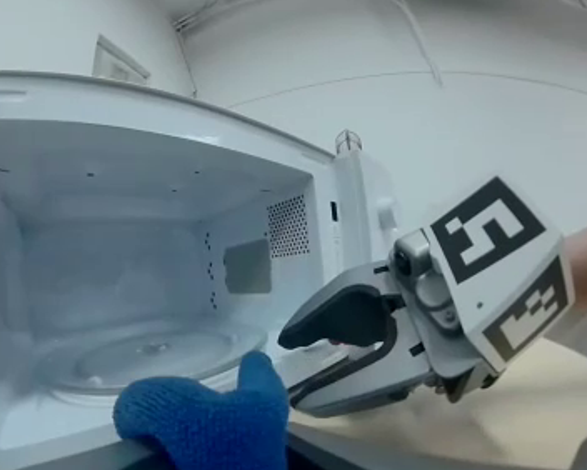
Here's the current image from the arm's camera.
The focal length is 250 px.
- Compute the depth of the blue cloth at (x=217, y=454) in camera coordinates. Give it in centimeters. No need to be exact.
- Roughly 5 cm from the viewpoint.
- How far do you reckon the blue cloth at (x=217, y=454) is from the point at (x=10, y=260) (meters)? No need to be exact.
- roughly 0.34 m
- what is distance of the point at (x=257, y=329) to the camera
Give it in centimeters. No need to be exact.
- 30 cm or so.
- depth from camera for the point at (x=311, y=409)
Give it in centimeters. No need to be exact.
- Its depth is about 14 cm.
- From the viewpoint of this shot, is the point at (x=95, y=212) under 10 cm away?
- no
